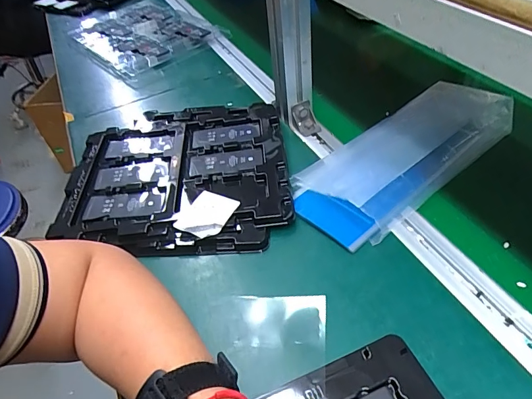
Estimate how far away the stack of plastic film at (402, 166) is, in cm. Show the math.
Opposite edges: (312, 225), (510, 97)
True span ≈ 27.9 cm
Span in pixels = √((510 - 312)² + (225 - 97)²) = 236 px
Focal length ≈ 390 px
Depth = focal length · true span / span in pixels = 390 · 27.9 / 236 = 46.1 cm
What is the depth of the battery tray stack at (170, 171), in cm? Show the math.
Opposite edges: (47, 231), (294, 216)
True span ≈ 31.8 cm
Span in pixels = √((294 - 47)² + (231 - 216)²) = 247 px
Depth = focal length · true span / span in pixels = 390 · 31.8 / 247 = 50.2 cm
